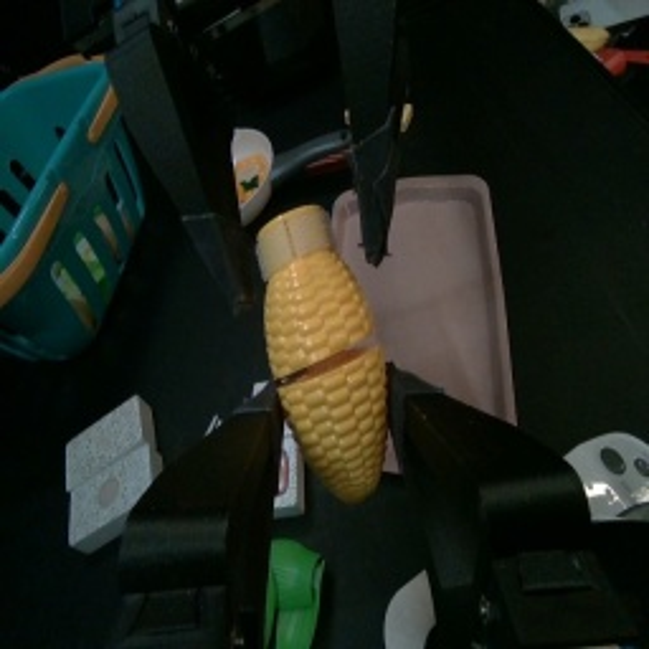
[INFO] point (591, 404) compared to point (163, 574), nearer: Point (163, 574)
[INFO] distance from camera to point (624, 346): 293 mm
[INFO] point (609, 373) camera range: 287 mm
[INFO] point (191, 571) depth estimate: 69 mm
